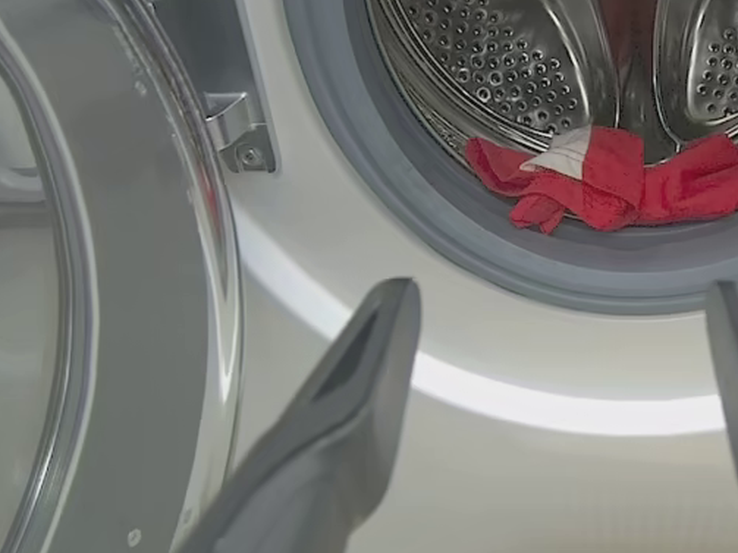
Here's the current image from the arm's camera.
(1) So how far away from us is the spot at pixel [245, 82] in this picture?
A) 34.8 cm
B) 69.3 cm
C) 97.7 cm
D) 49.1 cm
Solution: A) 34.8 cm
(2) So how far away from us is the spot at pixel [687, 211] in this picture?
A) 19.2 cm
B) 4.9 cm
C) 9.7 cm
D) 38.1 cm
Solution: D) 38.1 cm
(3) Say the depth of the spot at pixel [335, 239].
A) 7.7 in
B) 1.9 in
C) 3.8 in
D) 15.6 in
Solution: D) 15.6 in
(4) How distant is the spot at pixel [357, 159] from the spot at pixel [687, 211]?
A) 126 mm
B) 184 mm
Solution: B) 184 mm
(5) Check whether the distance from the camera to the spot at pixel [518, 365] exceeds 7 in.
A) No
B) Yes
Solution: B) Yes
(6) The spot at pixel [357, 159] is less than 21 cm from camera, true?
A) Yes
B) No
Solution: B) No
